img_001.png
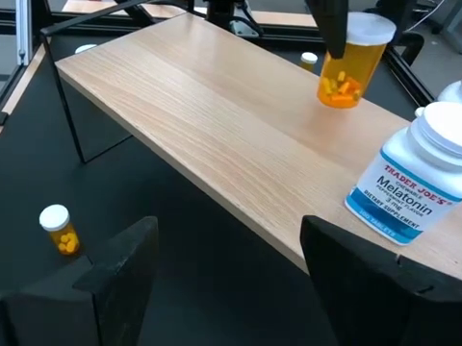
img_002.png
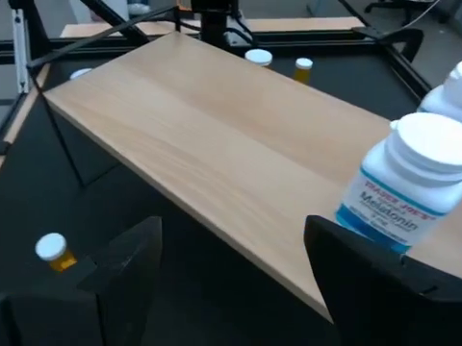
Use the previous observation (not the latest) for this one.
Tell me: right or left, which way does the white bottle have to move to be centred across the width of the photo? Left.
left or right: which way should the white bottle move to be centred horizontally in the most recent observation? Left.
